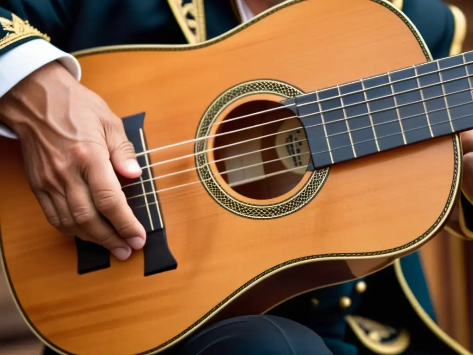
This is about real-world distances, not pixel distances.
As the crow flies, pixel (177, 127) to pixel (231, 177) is three inches.
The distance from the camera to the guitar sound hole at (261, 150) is nineteen inches.
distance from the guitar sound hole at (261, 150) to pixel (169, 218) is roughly four inches
